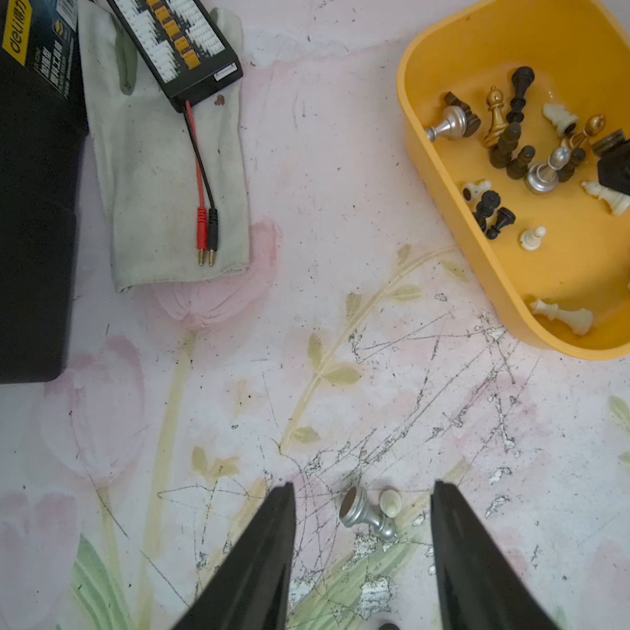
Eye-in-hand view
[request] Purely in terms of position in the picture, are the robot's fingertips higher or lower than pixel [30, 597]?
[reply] higher
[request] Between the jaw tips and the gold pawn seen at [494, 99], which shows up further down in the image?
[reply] the jaw tips
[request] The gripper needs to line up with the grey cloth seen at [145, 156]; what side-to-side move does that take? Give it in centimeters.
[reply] 17.8 to the left
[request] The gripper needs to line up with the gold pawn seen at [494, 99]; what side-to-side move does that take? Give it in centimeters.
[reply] 10.4 to the right
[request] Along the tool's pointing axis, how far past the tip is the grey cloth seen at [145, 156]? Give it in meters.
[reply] 0.247
